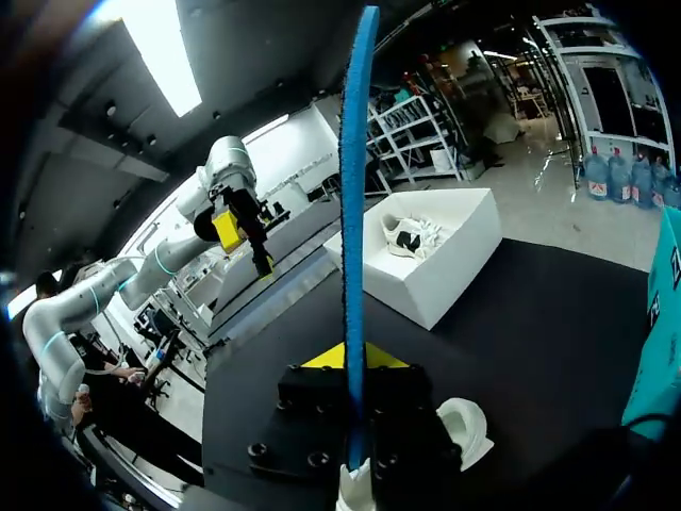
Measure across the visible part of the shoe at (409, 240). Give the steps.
Actual span ~ 10.2 cm
Edges: (408, 256), (412, 218)
Span in pixels = sqrt((412 - 408)**2 + (256 - 218)**2) = 38 px
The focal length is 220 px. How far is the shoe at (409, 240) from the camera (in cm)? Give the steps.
Distance from the camera = focal length * actual span / span in pixels = 220 * 10.2 / 38 = 59.1 cm
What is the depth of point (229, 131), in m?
3.382
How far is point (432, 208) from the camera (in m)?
0.593
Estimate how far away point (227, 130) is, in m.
3.351
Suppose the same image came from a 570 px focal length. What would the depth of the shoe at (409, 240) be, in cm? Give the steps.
Distance from the camera = focal length * actual span / span in pixels = 570 * 10.2 / 38 = 153.0 cm
